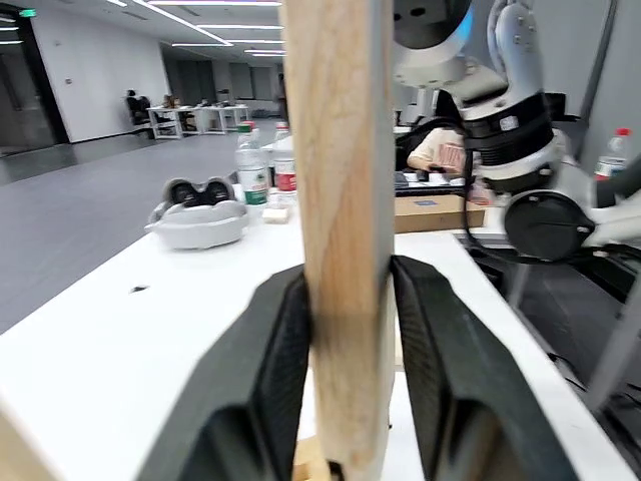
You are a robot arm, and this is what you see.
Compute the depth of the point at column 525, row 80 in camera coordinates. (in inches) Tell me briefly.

9 inches or so.

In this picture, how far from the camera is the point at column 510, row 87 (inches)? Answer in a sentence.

It's roughly 9 inches from the lens.

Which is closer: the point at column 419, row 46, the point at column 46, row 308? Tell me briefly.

Looks like the point at column 419, row 46.

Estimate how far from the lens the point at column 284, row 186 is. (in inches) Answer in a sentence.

It's 38 inches away.

